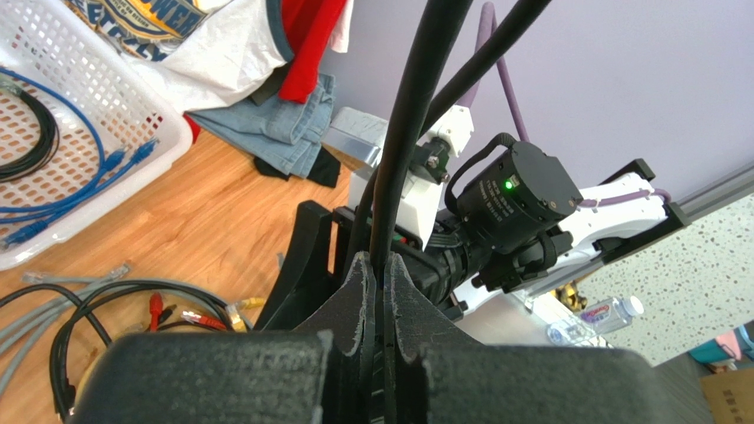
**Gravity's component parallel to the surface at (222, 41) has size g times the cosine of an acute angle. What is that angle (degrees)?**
15 deg

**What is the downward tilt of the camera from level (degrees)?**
42 deg

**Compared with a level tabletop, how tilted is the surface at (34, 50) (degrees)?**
68 deg

